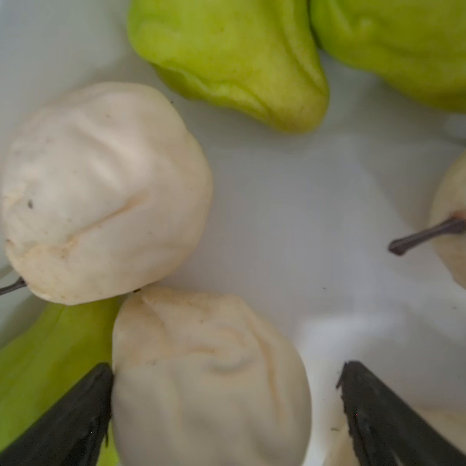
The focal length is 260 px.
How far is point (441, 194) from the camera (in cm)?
8.5
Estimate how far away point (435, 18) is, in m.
0.079
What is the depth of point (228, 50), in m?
0.088
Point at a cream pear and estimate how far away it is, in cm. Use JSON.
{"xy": [206, 375], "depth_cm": 7.9}
